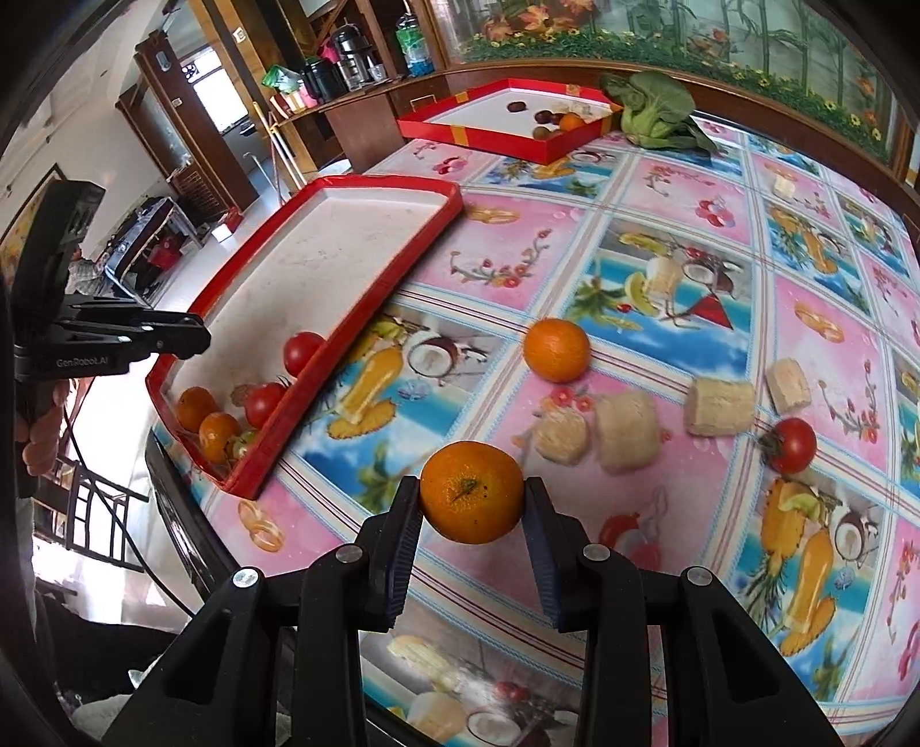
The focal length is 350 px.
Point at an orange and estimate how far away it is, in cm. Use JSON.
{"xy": [471, 486], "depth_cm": 10.3}
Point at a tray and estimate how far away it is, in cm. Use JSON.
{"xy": [474, 118], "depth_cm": 40.7}
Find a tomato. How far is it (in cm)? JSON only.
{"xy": [302, 346], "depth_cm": 21.0}
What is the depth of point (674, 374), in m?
0.17
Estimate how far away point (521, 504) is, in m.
0.11
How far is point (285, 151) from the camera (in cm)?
147.5
